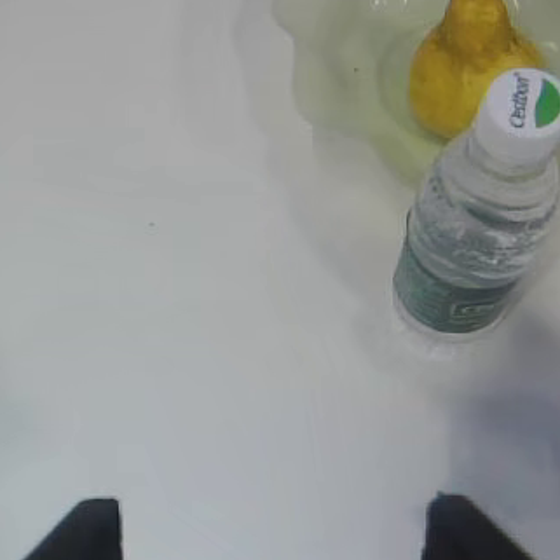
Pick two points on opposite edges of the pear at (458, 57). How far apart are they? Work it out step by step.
True size ≈ 6.7 cm
Edges: (410, 97), (508, 18)
Apparent size = sqrt((508 - 410)^2 + (97 - 18)^2) = 126 px
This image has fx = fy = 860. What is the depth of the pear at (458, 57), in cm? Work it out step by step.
Distance from the camera = focal length * true size / apparent size = 860 * 6.7 / 126 = 45.7 cm
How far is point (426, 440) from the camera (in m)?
0.442
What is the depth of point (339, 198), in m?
0.499
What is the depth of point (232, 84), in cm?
53.2
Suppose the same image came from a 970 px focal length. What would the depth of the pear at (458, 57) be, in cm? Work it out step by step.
Distance from the camera = focal length * true size / apparent size = 970 * 6.7 / 126 = 51.6 cm
